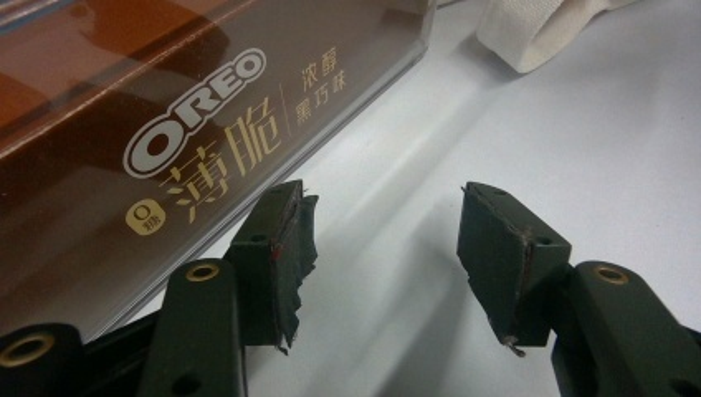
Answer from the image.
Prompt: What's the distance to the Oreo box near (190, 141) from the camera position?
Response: 3.3 inches.

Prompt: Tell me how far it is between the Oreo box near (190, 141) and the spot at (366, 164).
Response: 2.6 inches.

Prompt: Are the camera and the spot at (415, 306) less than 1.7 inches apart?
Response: No.

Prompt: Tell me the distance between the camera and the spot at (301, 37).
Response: 3.8 inches.

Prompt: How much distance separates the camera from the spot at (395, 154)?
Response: 5.4 inches.

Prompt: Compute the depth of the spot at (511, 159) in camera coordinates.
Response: 5.3 inches.

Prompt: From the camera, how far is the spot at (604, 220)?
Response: 4.8 inches.

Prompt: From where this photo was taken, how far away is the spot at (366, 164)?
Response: 5.3 inches.

